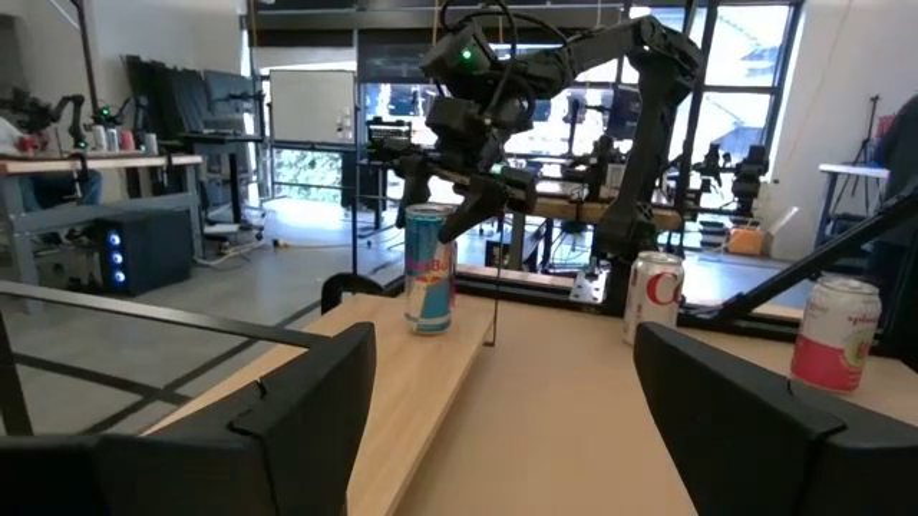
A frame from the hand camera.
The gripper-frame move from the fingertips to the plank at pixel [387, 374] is 0.081 meters left, 0.191 meters down and 0.274 meters forward.
